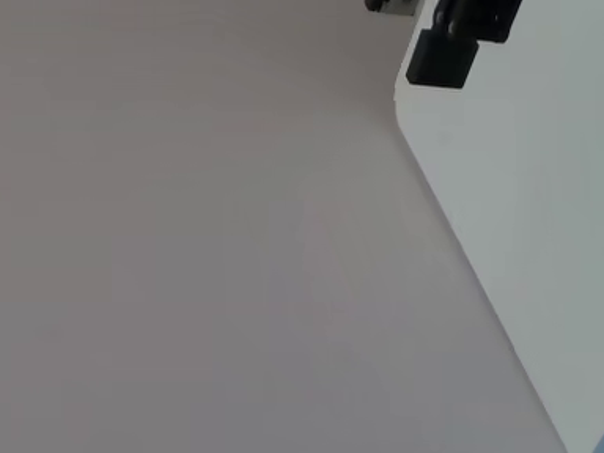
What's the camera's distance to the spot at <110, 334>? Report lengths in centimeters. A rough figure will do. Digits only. 49
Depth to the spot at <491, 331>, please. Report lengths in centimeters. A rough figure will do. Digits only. 56
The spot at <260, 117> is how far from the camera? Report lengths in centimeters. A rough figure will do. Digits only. 66
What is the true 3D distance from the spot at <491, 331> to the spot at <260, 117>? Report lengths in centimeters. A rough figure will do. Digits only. 22
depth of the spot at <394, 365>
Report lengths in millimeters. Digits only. 523
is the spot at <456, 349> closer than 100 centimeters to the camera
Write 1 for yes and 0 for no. 1
